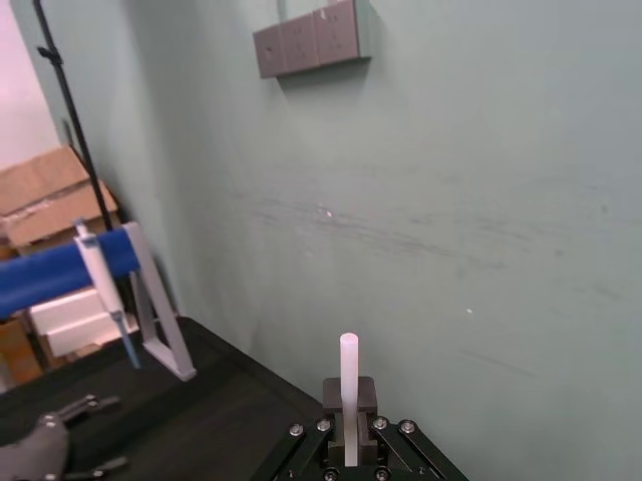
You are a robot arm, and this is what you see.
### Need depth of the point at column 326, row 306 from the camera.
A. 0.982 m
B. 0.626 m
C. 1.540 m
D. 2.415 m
A

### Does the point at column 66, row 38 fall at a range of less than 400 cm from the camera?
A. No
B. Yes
B

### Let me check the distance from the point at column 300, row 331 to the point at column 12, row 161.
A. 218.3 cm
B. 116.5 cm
A

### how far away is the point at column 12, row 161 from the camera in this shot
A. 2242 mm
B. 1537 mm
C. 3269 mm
A

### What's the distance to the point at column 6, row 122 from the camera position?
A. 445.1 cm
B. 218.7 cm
B

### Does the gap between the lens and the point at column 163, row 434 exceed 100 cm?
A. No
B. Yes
A

